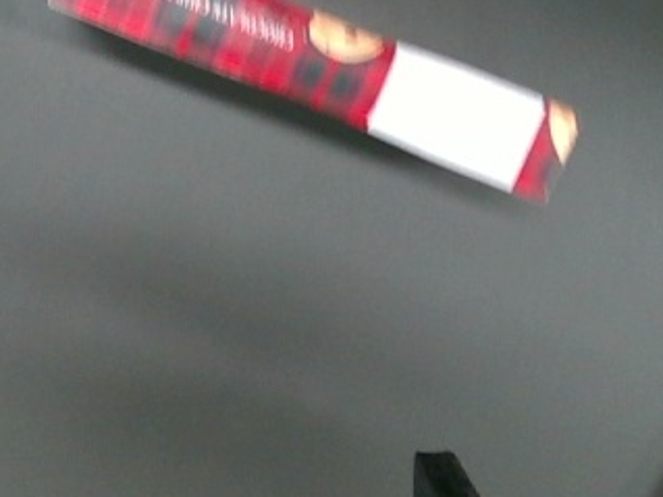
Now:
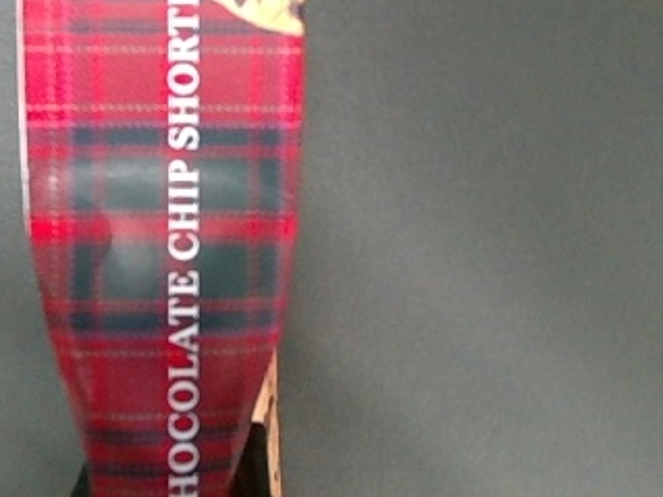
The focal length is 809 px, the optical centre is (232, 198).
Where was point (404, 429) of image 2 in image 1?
[408, 7]
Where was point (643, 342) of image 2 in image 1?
out of view
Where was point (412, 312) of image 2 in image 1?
out of view
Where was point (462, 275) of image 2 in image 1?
out of view
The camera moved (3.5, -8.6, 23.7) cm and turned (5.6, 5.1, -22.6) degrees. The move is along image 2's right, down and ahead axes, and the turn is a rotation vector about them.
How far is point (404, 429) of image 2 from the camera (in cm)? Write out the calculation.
Match in image 1: (408, 7)
Lens distortion: small
With the camera's turn undone = (408, 7) rotated by (-5.6, -5.1, 22.6) degrees = (376, 155)
Parallax in y = 155 − 429 = -274 px
Pixels from centre = 155 − 198 = -43 px
Depth = (focal length × move down − pixels from centre × move ahead) ÷ parallax = (809 × (-8.6) − (-43) × 23.7) ÷ (-274) = (-6957.4 − (-1019.1)) ÷ (-274) = -5938.3 ÷ (-274) = 21.7 cm
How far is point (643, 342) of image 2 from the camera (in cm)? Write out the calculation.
Match in image 1: out of view, so can't triangulate
Depth ≈ 22.0 cm
